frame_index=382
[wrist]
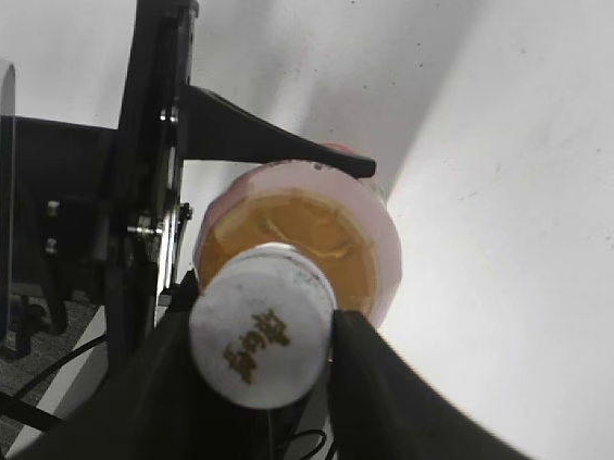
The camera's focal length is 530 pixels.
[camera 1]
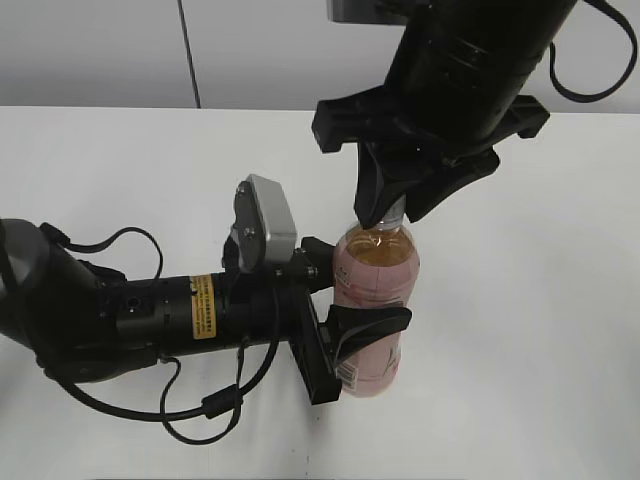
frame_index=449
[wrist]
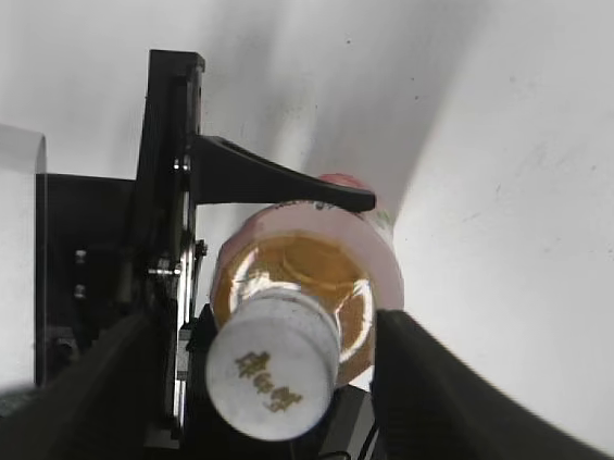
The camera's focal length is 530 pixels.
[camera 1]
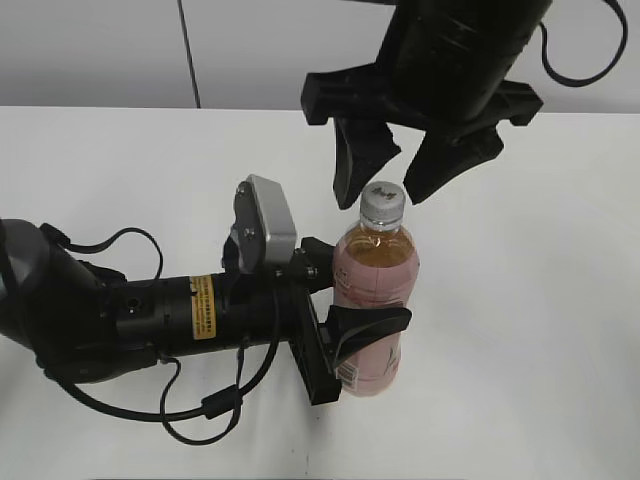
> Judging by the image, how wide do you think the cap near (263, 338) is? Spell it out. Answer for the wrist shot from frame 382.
three centimetres
